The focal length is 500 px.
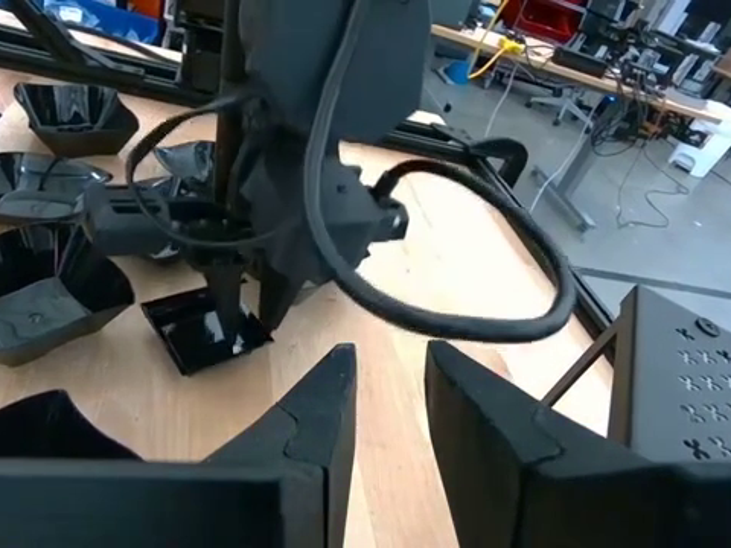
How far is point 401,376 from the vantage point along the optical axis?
0.35 metres

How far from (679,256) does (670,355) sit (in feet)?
11.36

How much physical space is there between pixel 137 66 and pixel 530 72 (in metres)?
2.16

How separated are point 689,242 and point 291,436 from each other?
154.18 inches

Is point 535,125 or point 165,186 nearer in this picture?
point 165,186

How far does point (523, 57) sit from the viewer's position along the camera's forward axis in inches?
88.67

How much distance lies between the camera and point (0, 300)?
0.932 ft

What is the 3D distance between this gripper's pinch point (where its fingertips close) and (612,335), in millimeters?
144

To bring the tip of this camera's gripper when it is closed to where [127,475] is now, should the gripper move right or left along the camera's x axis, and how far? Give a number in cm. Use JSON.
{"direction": "left", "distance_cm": 2.2}

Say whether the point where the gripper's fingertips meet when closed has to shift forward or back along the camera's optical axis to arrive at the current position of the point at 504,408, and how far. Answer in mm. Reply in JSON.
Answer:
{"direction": "back", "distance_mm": 35}

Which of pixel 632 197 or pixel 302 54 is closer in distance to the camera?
pixel 302 54

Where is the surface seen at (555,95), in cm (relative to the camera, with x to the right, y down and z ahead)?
(170.5, -161.4, 458.5)

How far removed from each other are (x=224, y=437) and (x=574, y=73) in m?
2.57

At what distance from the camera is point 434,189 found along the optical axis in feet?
2.01

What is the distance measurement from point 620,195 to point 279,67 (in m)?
3.92

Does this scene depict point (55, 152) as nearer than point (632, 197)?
Yes

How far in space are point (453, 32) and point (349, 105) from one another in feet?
7.47

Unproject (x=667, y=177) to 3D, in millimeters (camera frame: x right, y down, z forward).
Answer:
(2489, -797, 4229)

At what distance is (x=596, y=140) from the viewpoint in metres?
2.88

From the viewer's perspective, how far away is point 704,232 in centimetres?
359.8

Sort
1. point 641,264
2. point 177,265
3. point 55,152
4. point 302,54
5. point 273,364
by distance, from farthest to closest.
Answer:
point 641,264, point 55,152, point 177,265, point 273,364, point 302,54

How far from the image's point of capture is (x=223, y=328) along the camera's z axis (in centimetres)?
30.0

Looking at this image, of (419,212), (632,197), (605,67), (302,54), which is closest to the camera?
(302,54)

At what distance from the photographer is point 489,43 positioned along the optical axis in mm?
2201

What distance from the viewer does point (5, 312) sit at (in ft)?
0.91

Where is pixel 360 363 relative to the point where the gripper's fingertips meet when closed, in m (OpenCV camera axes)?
(-0.009, 0.043, 0.241)

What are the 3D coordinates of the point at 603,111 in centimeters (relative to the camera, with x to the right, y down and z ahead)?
(131.2, -89.5, 281.6)
